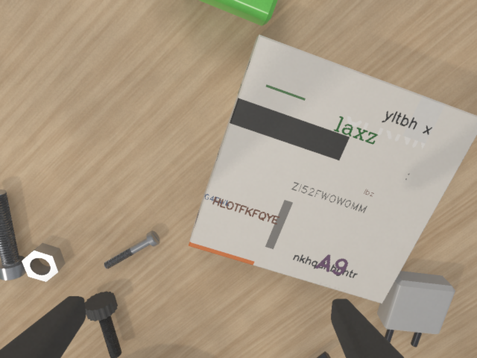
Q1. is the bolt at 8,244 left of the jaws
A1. Yes.

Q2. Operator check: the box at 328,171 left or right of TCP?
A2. Right.

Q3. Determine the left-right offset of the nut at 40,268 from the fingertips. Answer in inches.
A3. Left 4.4 in.

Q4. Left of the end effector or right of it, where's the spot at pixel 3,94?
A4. Left.

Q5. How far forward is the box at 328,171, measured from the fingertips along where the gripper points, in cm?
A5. 5.5 cm.

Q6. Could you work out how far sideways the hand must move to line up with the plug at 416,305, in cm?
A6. Right 12.3 cm.

